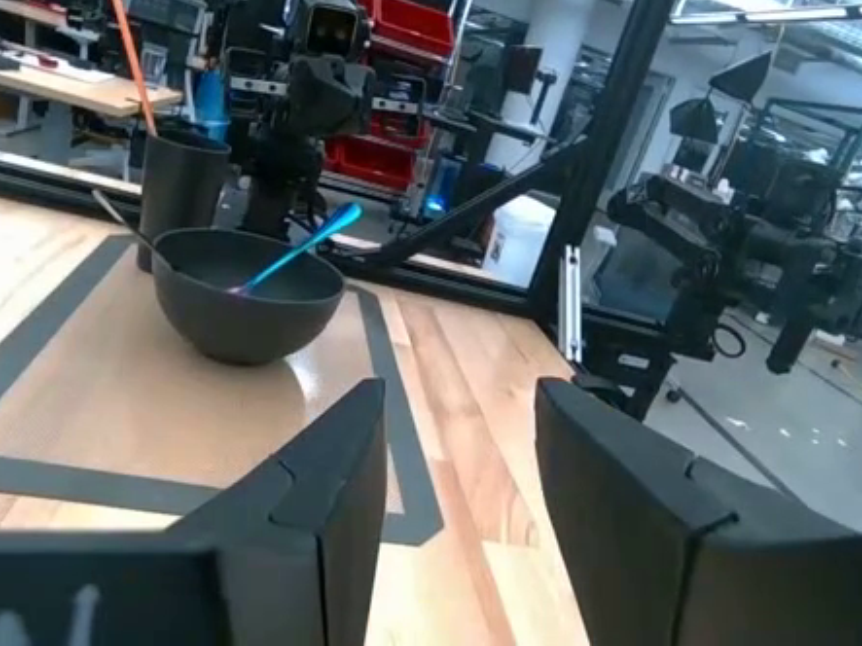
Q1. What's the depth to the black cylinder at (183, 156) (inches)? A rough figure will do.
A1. Approximately 22 inches.

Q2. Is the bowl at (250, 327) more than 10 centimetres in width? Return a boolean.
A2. true

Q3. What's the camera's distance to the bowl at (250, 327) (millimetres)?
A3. Its depth is about 441 millimetres.

